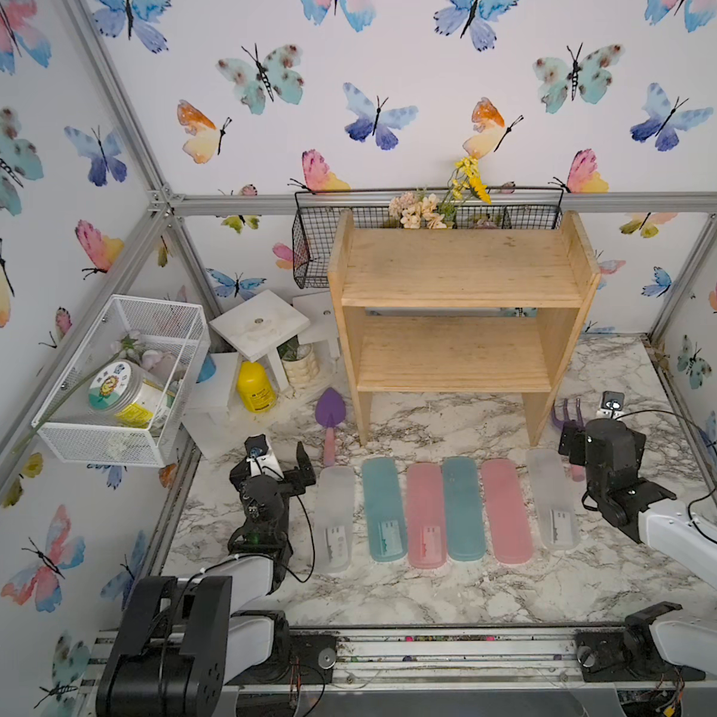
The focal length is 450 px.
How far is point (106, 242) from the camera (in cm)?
82.6
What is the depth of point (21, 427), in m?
0.582
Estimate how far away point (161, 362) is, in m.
0.772
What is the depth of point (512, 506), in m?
0.934
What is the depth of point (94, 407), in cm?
64.0
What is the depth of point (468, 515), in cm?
91.0
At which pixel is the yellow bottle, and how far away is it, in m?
(255, 388), 0.994 m
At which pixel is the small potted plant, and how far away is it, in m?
(299, 361), 1.065 m
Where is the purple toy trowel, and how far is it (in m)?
(330, 407), 1.094 m
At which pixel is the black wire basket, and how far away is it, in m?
(311, 233), 0.987 m
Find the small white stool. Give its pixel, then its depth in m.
(257, 327), 0.942 m
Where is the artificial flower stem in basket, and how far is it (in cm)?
(146, 358), 76.6 cm
